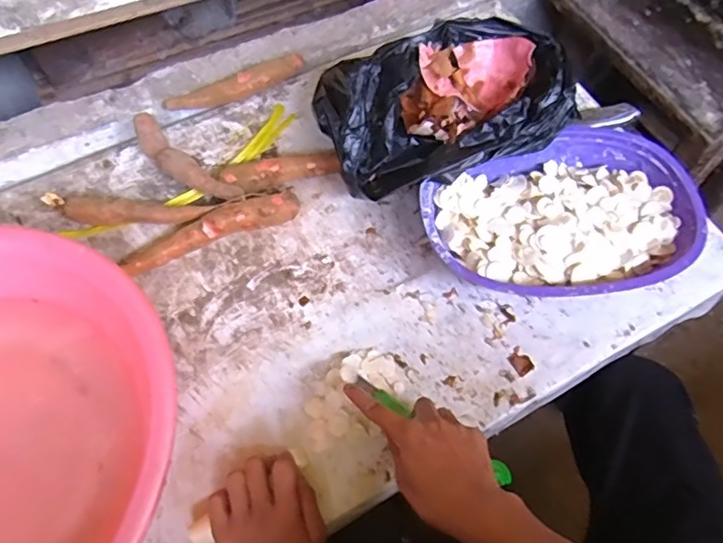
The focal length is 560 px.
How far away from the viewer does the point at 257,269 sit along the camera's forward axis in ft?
2.168

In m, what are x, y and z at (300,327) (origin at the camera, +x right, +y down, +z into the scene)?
(-0.068, 0.063, 0.620)

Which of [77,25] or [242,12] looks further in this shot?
[242,12]

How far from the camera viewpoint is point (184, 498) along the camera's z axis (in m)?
0.539

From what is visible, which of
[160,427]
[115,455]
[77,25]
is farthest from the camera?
[77,25]

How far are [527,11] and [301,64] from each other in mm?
408

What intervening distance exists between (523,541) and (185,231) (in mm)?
473

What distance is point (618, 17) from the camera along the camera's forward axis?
2.731 feet

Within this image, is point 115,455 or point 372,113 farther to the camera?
point 372,113

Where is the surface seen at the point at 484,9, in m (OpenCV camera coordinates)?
(0.193, -0.411, 0.873)

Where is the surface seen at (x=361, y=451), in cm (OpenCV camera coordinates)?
(0.0, 18.1, 55.9)

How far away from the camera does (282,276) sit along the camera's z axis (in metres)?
0.656

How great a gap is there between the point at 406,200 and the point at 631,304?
0.951 ft

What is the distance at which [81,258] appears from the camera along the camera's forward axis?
1.769 feet

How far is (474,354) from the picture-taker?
23.88 inches

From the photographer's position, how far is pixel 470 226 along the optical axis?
631 millimetres

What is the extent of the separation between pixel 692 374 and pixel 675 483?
78.1 cm

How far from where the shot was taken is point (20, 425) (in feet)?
1.864

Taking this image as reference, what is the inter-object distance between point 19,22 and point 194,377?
23.05 inches

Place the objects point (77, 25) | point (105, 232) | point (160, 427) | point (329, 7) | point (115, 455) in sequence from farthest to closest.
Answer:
point (329, 7) > point (77, 25) > point (105, 232) > point (115, 455) > point (160, 427)

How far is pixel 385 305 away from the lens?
2.072ft

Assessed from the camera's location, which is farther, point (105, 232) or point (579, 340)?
point (105, 232)

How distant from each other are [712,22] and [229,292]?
79.6 centimetres
